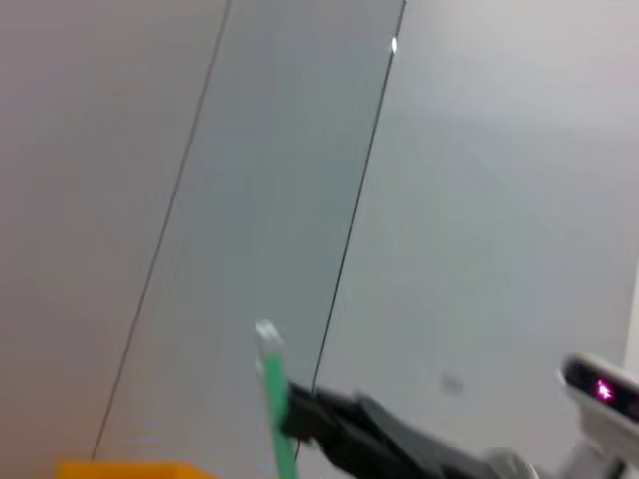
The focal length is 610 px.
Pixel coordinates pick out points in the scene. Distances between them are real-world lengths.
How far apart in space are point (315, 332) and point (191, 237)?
1.085 ft

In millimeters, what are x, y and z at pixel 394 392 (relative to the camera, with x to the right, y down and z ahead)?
(117, 214, 864)

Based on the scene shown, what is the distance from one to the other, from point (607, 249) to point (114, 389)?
25.16 inches

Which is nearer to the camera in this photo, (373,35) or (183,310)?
(183,310)

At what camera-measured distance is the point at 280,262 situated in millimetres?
780

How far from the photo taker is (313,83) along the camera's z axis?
800 mm

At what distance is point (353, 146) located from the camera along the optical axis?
0.930 metres

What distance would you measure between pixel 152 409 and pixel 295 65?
0.436 metres

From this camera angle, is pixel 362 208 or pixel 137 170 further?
pixel 362 208

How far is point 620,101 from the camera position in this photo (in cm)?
85.9

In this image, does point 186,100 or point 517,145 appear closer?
point 186,100

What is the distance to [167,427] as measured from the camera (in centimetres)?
62.5

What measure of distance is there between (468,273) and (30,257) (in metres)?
0.595

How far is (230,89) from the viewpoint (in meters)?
0.650

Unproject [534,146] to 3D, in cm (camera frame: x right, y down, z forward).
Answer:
(32.0, -13.9, 88.3)

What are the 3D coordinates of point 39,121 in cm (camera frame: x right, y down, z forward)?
(-20.4, -9.1, 45.8)

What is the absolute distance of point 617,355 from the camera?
77.9 cm

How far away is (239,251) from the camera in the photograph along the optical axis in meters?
0.699

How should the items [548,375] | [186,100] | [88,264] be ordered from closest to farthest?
[88,264] < [186,100] < [548,375]

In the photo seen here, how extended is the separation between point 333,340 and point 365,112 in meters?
0.358

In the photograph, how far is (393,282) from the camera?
906 mm

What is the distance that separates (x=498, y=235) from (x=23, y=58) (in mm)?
648

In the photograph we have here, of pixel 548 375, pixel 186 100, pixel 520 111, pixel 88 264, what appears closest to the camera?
pixel 88 264
